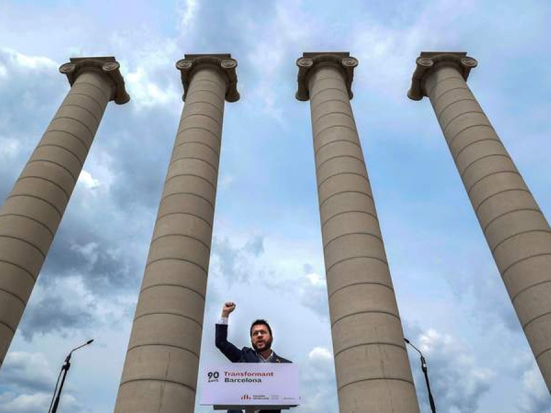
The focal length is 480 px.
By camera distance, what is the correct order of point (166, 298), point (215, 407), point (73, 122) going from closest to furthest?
point (215, 407) < point (166, 298) < point (73, 122)

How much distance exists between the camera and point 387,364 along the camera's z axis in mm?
21009

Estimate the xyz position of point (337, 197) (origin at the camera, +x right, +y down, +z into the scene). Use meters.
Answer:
(3.65, -0.54, 28.52)

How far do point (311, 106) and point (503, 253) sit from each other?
1751 cm

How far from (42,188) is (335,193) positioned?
60.2ft

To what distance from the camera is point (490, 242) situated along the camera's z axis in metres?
29.1

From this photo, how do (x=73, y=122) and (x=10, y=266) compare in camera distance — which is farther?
(x=73, y=122)

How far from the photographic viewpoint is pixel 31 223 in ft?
93.7

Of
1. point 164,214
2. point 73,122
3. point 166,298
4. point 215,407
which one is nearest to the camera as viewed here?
point 215,407

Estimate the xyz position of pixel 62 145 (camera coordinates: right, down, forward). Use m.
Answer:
(-14.77, -4.24, 33.23)

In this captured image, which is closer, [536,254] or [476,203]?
[536,254]

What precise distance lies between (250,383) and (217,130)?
24813 millimetres

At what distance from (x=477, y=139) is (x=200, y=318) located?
2168 centimetres

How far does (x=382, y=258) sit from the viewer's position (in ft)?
83.7

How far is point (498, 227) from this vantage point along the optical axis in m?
28.2

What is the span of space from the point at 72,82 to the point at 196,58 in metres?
11.0

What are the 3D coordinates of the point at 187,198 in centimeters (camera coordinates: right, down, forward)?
(-522, -47, 2843)

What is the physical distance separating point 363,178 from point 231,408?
19.9 metres

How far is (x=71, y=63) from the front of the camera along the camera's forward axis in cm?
4085

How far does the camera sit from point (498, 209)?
1129 inches

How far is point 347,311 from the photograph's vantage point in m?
23.2

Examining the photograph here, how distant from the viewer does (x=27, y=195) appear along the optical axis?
2961cm

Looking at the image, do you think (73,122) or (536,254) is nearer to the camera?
(536,254)
